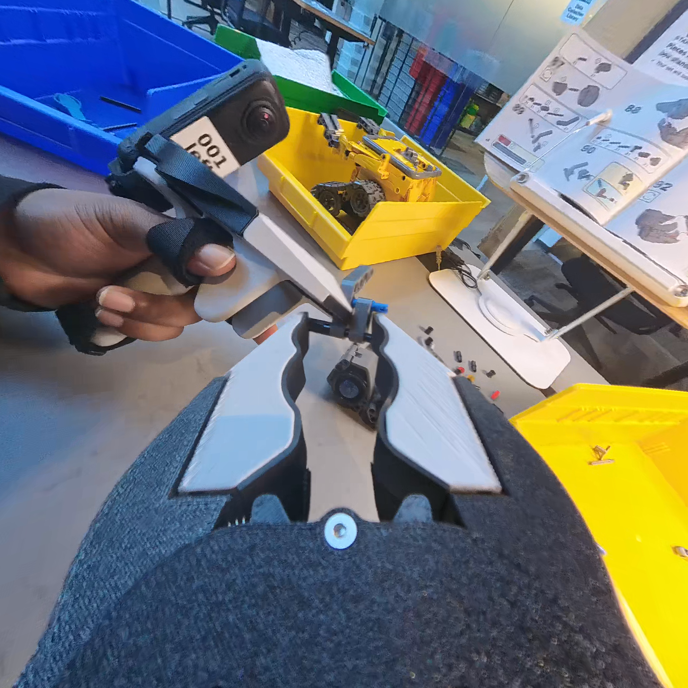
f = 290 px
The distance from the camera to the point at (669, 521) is 311 mm.
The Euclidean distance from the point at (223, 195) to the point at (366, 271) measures 80 mm.
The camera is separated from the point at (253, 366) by 98 mm.
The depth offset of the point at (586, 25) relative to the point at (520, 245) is -1551 mm.
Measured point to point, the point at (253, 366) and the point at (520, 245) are 2217 mm apart.
